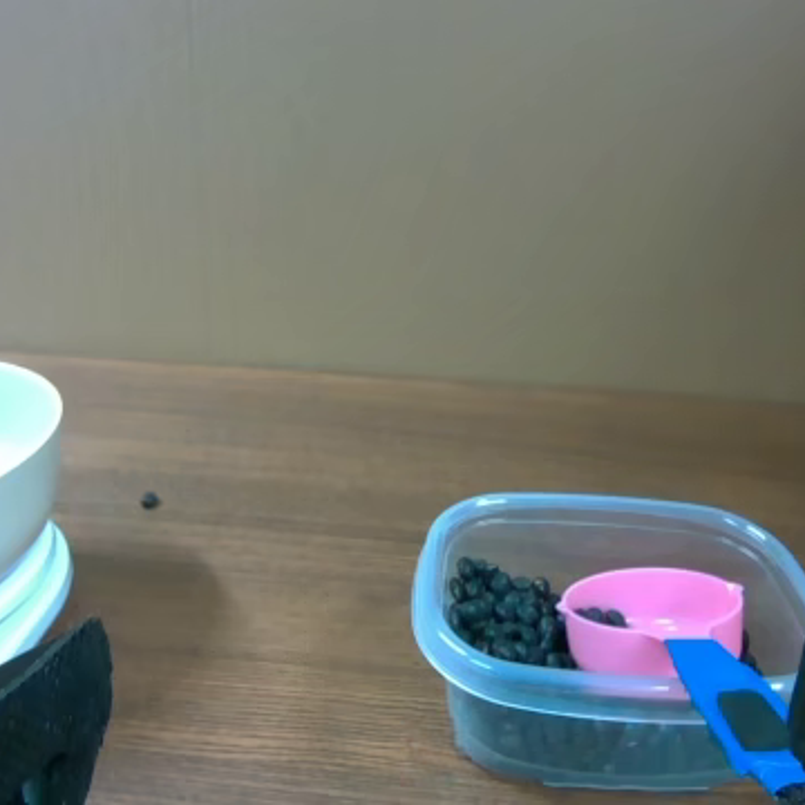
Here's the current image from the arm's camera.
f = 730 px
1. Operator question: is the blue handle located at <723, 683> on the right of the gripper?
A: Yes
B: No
A
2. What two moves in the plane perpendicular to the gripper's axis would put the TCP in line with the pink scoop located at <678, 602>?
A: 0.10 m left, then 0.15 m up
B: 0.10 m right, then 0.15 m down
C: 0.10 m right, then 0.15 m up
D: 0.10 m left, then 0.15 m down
B
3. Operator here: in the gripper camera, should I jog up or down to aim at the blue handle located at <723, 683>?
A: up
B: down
B
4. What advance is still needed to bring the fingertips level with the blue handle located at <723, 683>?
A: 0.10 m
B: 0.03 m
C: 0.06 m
A
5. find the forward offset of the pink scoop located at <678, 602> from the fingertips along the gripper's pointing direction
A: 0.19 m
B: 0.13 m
A
